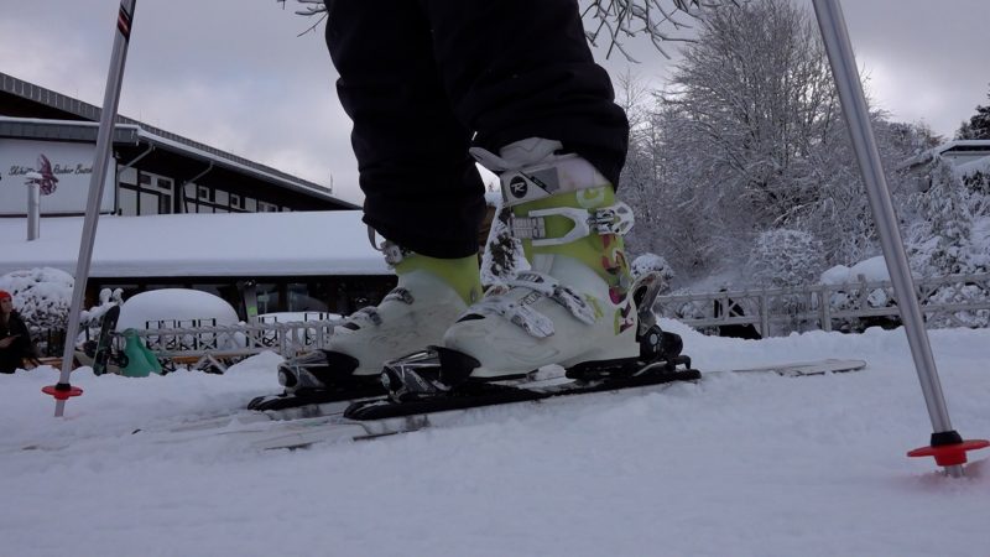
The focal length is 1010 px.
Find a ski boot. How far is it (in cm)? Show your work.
Pixel: (553, 290)
Endpoints: (454, 391), (610, 183)
Size in the image = √((610 - 454)² + (391 - 183)²) = 260 px
Physical size ≈ 33.9 cm
Distance = focal length × physical size / size in the image = 1010 × 33.9 / 260 = 131.7 cm
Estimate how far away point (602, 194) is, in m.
1.331
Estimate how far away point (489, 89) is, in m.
1.285
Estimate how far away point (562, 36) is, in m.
1.295
